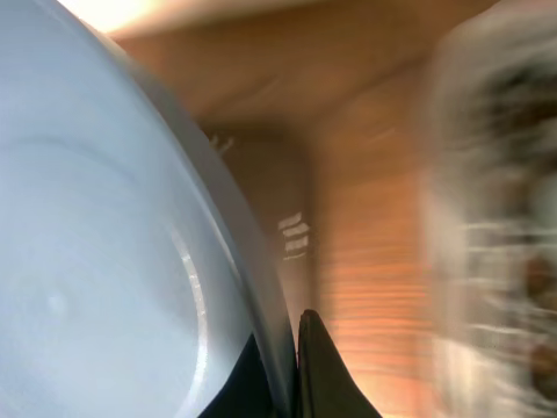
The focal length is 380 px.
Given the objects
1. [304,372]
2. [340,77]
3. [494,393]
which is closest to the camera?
[304,372]

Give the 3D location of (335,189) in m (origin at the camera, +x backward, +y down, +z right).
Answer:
(-0.301, -0.015, 0.046)

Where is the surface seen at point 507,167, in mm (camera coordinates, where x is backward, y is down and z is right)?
(-270, -30, 166)

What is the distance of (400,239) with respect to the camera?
286 mm

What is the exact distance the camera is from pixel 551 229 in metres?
0.26

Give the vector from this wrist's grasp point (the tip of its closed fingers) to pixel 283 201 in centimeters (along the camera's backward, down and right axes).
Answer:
(-21.0, -4.1, 0.4)

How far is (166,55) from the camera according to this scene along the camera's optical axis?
343 mm

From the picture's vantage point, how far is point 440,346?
268 mm

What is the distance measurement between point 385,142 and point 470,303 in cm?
13.4

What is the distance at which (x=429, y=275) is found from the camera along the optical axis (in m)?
0.28

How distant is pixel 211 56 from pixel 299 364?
0.32 m

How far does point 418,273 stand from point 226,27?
0.867 ft

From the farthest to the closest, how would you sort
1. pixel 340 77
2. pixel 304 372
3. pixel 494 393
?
1. pixel 340 77
2. pixel 494 393
3. pixel 304 372

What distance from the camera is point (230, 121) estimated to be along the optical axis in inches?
12.69

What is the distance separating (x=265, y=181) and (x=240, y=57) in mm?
114

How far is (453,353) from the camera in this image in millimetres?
264

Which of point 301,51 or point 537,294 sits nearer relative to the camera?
point 537,294

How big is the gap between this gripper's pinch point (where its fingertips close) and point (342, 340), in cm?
20.8

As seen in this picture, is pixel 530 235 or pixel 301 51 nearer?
pixel 530 235

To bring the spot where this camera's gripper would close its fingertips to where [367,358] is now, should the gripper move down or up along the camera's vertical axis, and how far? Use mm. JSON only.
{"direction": "down", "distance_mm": 77}

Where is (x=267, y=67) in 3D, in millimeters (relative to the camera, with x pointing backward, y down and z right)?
(-323, -122, -9)

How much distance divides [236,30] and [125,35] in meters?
0.10

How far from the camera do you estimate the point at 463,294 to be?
0.27 metres

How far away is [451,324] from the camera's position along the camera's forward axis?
26.7 cm

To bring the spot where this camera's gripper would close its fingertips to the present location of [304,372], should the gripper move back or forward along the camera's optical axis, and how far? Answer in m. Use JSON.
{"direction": "back", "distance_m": 0.028}

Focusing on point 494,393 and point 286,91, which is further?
point 286,91

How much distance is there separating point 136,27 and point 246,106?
12.6 cm
